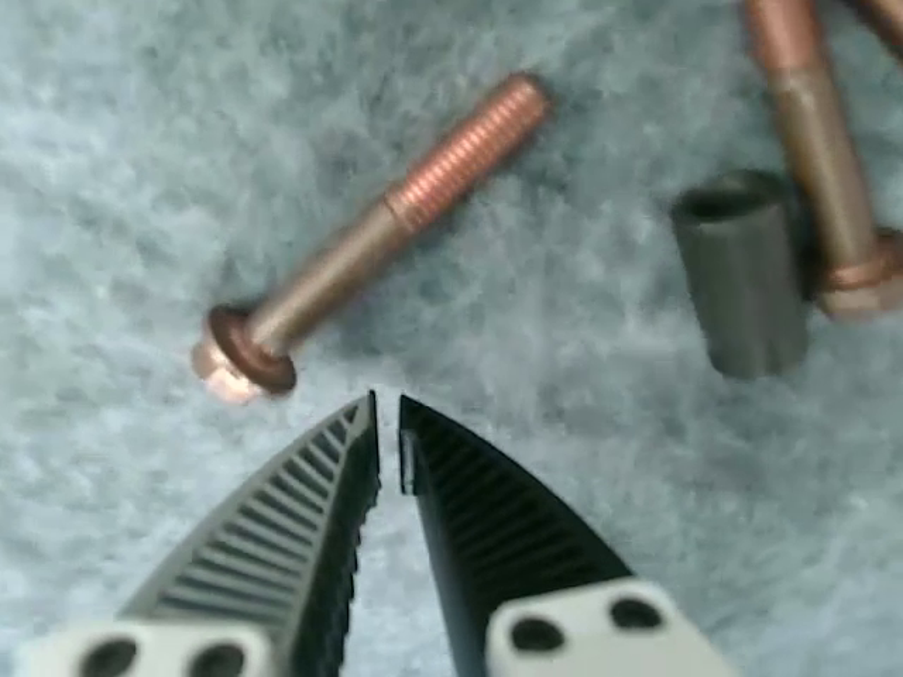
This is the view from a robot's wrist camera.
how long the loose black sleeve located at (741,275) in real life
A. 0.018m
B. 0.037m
B

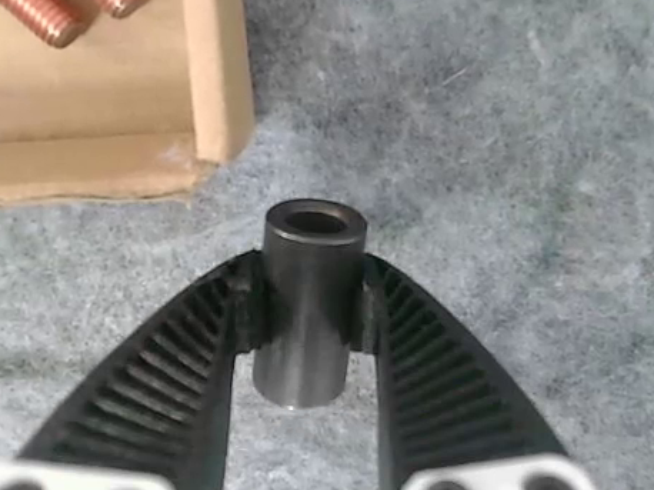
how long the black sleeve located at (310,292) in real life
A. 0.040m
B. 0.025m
A

